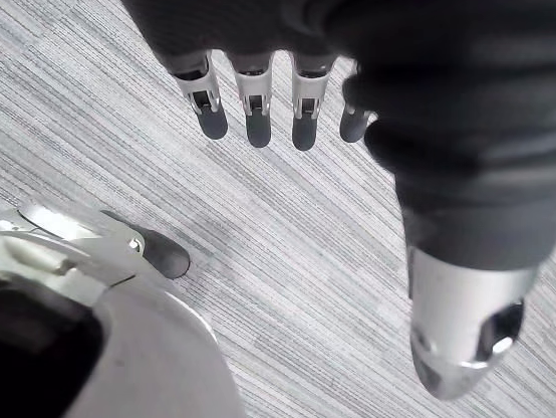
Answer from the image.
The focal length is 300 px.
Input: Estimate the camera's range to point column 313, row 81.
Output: 13.4 cm
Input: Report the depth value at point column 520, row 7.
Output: 4.0 cm
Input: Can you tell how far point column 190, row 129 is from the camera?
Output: 58.4 cm
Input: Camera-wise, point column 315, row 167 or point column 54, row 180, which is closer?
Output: Point column 54, row 180
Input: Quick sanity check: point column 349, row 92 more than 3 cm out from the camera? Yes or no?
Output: Yes
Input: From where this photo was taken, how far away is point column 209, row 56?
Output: 11.7 cm
